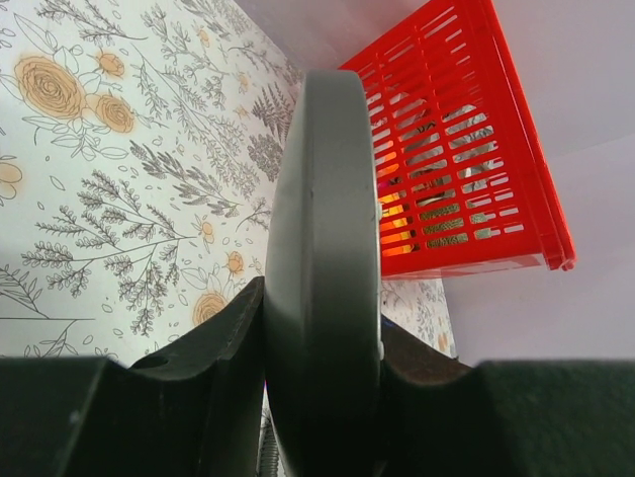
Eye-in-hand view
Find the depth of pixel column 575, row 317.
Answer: 817 millimetres
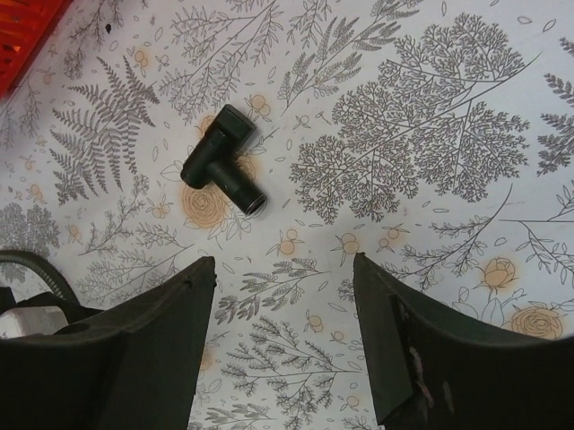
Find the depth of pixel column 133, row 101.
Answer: 286 millimetres
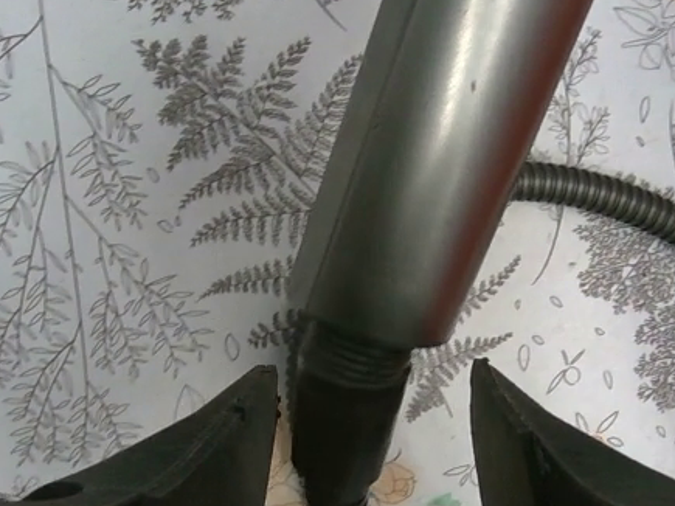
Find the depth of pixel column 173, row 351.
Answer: 211 millimetres
